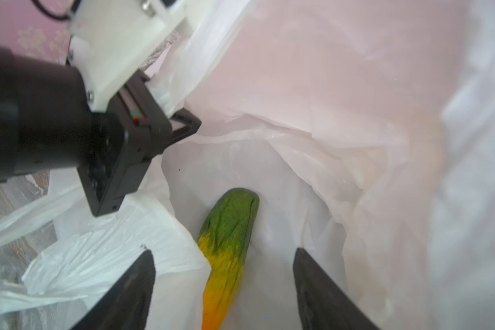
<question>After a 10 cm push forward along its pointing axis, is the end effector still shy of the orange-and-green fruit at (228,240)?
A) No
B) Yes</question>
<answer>A</answer>
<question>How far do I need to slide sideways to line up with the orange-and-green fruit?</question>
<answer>0.9 cm right</answer>
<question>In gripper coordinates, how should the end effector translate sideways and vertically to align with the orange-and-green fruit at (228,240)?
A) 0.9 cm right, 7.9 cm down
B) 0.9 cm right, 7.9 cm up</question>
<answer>A</answer>
